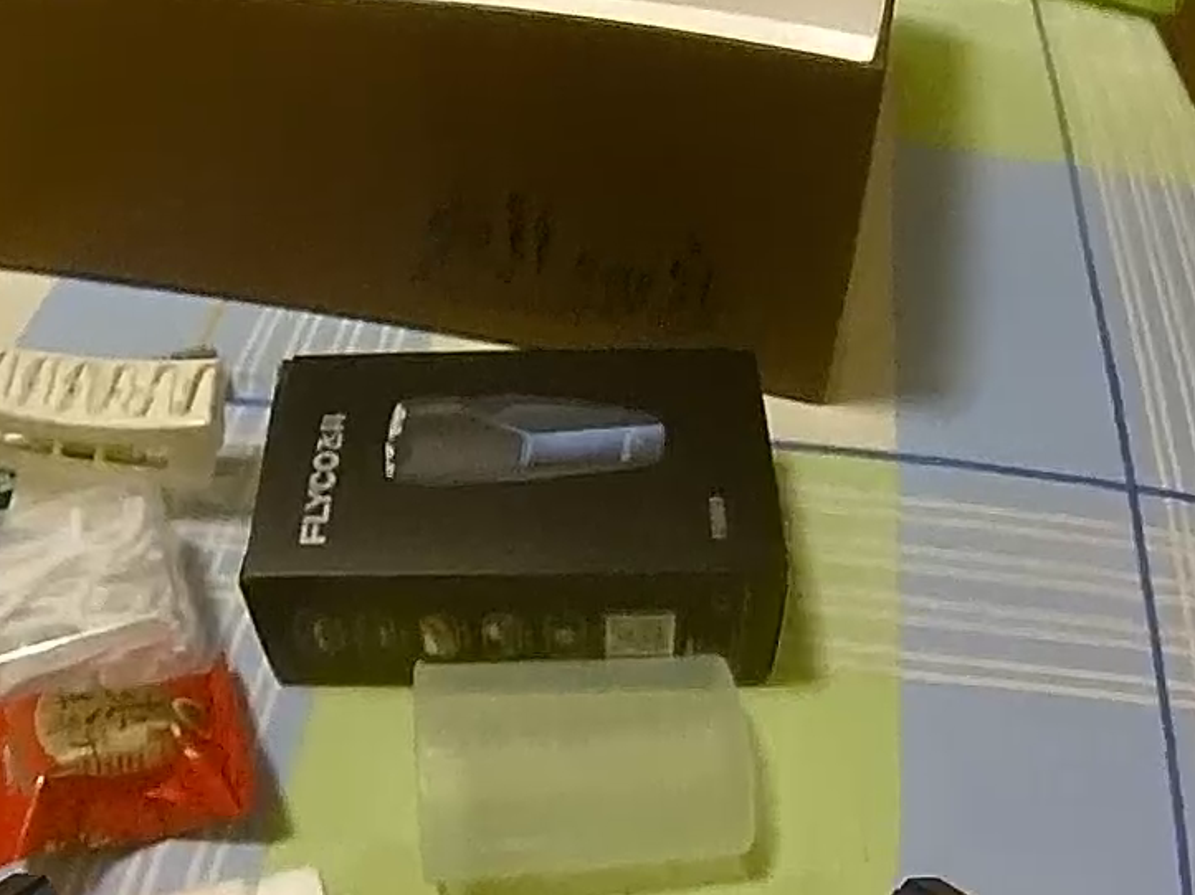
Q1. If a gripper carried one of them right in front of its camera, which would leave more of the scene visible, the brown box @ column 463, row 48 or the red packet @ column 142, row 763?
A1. the red packet

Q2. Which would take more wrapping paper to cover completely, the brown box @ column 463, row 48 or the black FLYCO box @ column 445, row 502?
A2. the brown box

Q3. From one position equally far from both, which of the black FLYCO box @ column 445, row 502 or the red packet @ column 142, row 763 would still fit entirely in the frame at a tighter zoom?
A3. the red packet

